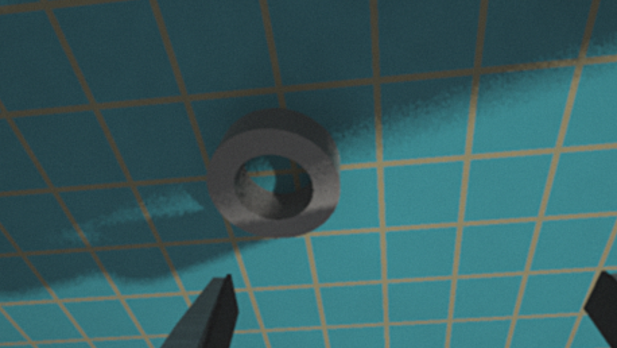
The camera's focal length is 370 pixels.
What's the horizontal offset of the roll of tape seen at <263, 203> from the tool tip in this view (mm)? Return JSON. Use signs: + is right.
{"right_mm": -52}
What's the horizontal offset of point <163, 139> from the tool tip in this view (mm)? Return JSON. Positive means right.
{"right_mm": -94}
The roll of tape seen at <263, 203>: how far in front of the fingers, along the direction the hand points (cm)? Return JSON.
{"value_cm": 6.7}
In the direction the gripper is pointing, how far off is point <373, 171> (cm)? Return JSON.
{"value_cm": 7.6}
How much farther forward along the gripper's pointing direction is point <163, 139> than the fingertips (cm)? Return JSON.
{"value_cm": 7.6}
